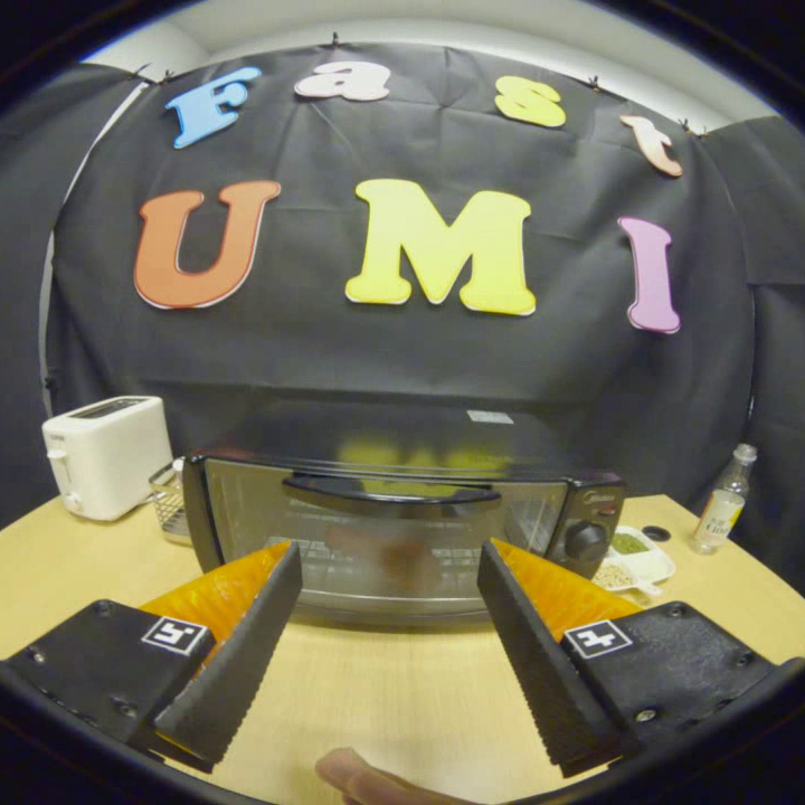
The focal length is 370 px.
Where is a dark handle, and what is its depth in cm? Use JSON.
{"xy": [335, 493], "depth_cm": 21.9}
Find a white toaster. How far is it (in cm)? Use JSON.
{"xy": [106, 439], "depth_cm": 38.7}
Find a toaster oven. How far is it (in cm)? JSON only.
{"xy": [385, 482], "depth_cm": 23.4}
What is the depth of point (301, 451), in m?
0.262
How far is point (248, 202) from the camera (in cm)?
56.0
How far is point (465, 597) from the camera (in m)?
0.277
